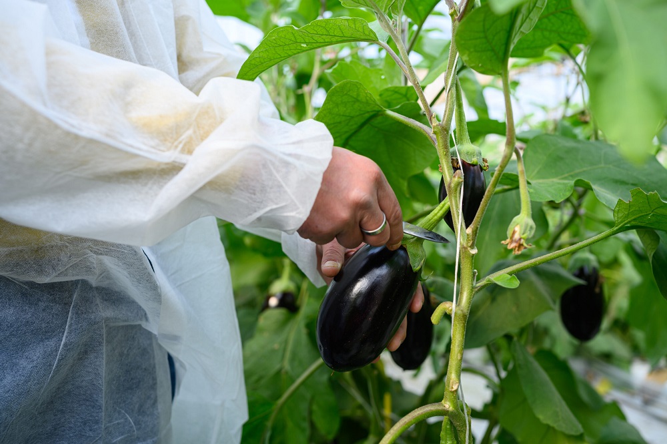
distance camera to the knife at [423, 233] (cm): 88.3
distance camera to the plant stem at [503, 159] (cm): 77.7
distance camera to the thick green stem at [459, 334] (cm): 80.9
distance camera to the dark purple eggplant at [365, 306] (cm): 90.0
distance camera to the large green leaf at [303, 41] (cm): 93.1
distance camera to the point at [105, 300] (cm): 96.9
